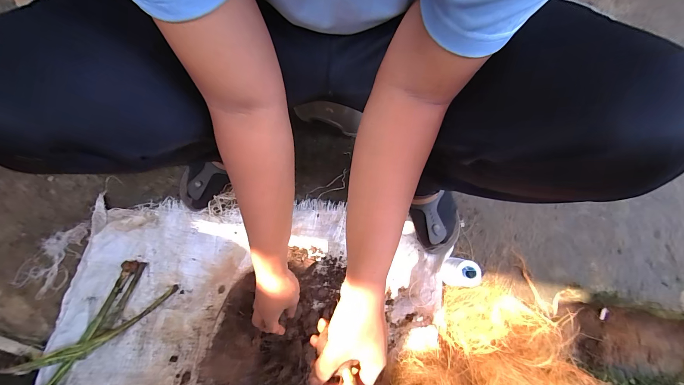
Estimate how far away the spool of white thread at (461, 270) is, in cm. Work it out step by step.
Opposite edges: (439, 272), (482, 272)
Real span ≈ 8.7 cm
Apparent span = 482 - 439 = 43 px
Focal length ≈ 290 px
Depth = focal length * real span / apparent span = 290 * 8.7 / 43 = 58.7 cm
